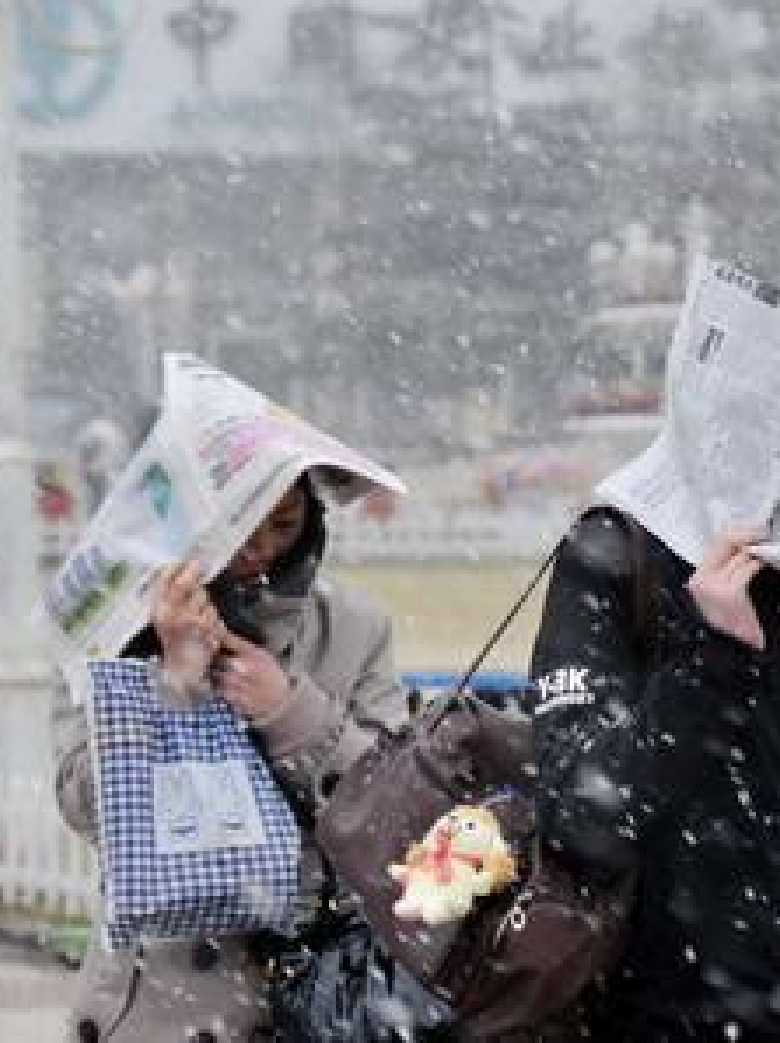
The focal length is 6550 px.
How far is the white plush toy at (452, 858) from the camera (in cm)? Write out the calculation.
Endpoints: (392, 911), (503, 831)
Actual span ≈ 15.4 cm
Span in the image = √((503 - 392)² + (911 - 831)²) = 137 px
Distance = focal length × actual span / span in the image = 6550 × 15.4 / 137 = 736.3 cm
